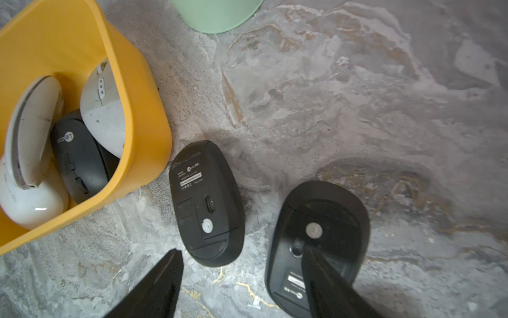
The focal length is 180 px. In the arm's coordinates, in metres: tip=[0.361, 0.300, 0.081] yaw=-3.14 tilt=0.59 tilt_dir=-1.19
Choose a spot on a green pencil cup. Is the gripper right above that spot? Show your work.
Green pencil cup: at (212, 17)
Spot straight below the gripper: (262, 223)
Gap right in the image: about -0.044 m
Gap up in the image: about 0.175 m
Image right, in the arm's axes = (cos(yaw), sin(yaw)) = (cos(-3.14), sin(-3.14)) = (-1.000, -0.002)
Image up, in the arm's axes = (-sin(yaw), cos(yaw)) = (0.002, -1.000)
Move = gap right * image right + gap up * image up = -0.044 * (-1.000, -0.002) + 0.175 * (0.002, -1.000) = (0.044, -0.175) m
Target = tip + move = (0.361, 0.300) + (0.044, -0.175) = (0.405, 0.125) m
Length of the move = sqrt(0.044^2 + (-0.175)^2) = 0.180 m
Lined up (within 0.02 m)? 0.180 >= 0.02, so no
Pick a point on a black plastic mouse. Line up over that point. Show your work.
Black plastic mouse: at (205, 192)
Spot straight below the gripper: (262, 223)
Gap right in the image: about -0.041 m
Gap up in the image: about 0.027 m
Image right, in the arm's axes = (cos(yaw), sin(yaw)) = (cos(-3.14), sin(-3.14)) = (-1.000, -0.002)
Image up, in the arm's axes = (-sin(yaw), cos(yaw)) = (0.002, -1.000)
Move = gap right * image right + gap up * image up = -0.041 * (-1.000, -0.002) + 0.027 * (0.002, -1.000) = (0.041, -0.027) m
Target = tip + move = (0.361, 0.300) + (0.041, -0.027) = (0.402, 0.273) m
Length of the move = sqrt(0.041^2 + (-0.027)^2) = 0.049 m
Lined up already (within 0.02 m)? 0.049 >= 0.02, so no
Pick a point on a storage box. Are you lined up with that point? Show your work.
Storage box: at (57, 40)
Spot straight below the gripper: (262, 223)
Gap right in the image: about -0.196 m
Gap up in the image: about 0.161 m
Image right, in the arm's axes = (cos(yaw), sin(yaw)) = (cos(-3.14), sin(-3.14)) = (-1.000, -0.002)
Image up, in the arm's axes = (-sin(yaw), cos(yaw)) = (0.002, -1.000)
Move = gap right * image right + gap up * image up = -0.196 * (-1.000, -0.002) + 0.161 * (0.002, -1.000) = (0.196, -0.161) m
Target = tip + move = (0.361, 0.300) + (0.196, -0.161) = (0.557, 0.139) m
Length of the move = sqrt(0.196^2 + (-0.161)^2) = 0.254 m
Lined up (within 0.02 m)? 0.254 >= 0.02, so no
